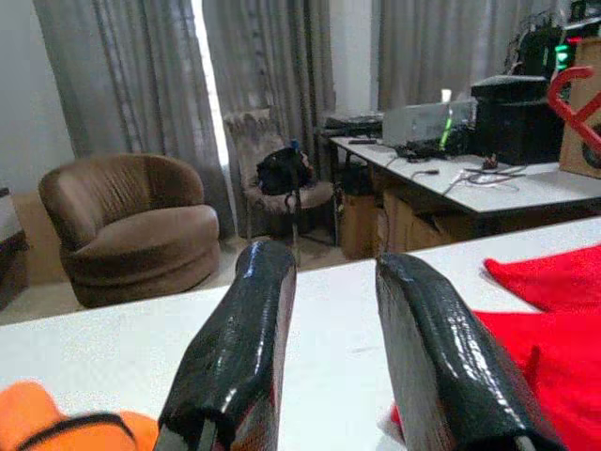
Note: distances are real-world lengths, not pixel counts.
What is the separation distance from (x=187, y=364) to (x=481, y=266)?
0.561 metres

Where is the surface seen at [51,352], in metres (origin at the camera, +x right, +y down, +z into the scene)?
(-0.278, 0.142, 0.417)

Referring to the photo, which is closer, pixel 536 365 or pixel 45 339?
pixel 536 365

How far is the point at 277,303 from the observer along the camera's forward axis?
7.3 cm

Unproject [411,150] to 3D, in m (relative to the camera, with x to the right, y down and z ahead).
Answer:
(0.369, -0.251, 1.335)

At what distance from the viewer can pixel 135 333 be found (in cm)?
44.5

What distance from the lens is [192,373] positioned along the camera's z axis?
60 mm

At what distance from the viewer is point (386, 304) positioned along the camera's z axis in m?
0.095

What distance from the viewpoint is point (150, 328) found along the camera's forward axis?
452 mm

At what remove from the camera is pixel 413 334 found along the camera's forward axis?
0.071 metres

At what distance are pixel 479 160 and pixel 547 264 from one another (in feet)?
2.510

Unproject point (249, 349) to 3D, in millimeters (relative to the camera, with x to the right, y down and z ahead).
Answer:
(-9, 20, 61)

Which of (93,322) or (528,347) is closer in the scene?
(528,347)

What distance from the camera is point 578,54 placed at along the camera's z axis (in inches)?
38.85

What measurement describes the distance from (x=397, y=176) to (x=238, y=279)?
111.9 cm

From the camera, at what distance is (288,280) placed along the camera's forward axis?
0.284 ft

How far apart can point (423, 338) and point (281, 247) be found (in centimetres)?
4.2

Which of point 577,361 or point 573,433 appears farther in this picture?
point 577,361

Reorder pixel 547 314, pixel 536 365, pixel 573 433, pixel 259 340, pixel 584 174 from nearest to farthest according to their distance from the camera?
pixel 259 340, pixel 573 433, pixel 536 365, pixel 547 314, pixel 584 174

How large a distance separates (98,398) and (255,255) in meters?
0.356

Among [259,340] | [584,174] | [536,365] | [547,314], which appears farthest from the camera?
[584,174]

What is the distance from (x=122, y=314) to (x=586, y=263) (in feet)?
2.032

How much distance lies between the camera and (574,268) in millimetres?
516
